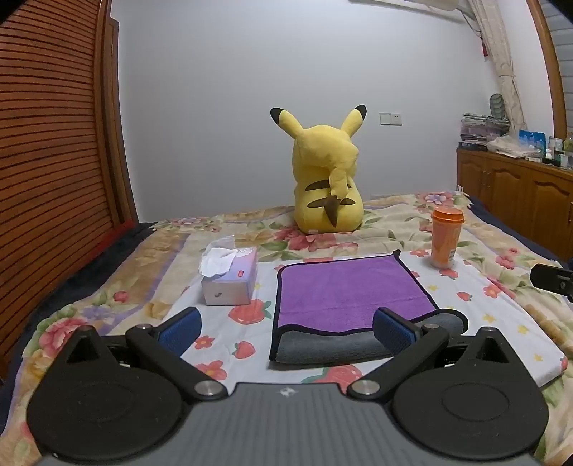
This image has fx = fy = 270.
Going straight from the tissue box at <229, 278> to the purple towel at <344, 290> covers 8.8 inches.
The range from the camera to the flowered bedspread at <107, 287> is 21.8 inches.
In camera coordinates, the yellow plush toy at <328, 179> has a depth of 32.5 inches.
